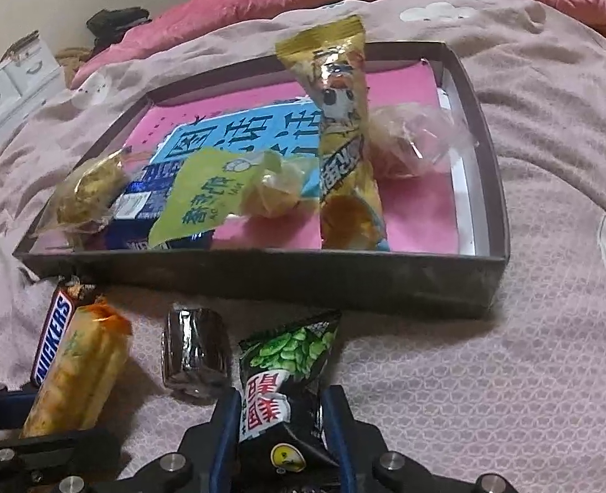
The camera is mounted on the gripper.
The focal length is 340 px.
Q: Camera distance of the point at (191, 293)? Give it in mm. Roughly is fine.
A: 154 mm
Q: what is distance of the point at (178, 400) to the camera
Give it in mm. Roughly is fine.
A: 121 mm
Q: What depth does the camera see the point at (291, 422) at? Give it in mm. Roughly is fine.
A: 85 mm
